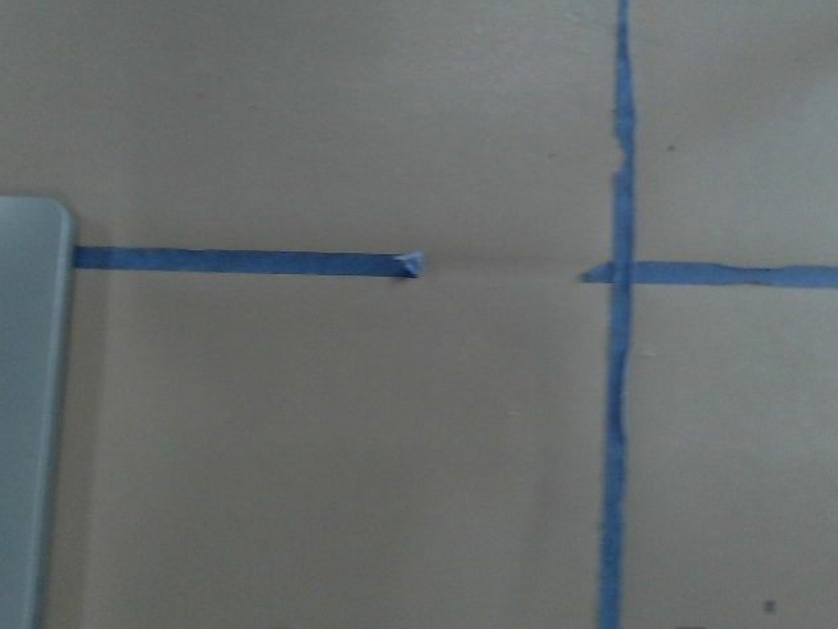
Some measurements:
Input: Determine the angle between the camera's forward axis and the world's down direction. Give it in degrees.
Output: 3
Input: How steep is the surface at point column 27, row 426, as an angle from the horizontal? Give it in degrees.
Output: 1
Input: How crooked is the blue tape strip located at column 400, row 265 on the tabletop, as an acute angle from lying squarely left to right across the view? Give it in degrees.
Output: 1
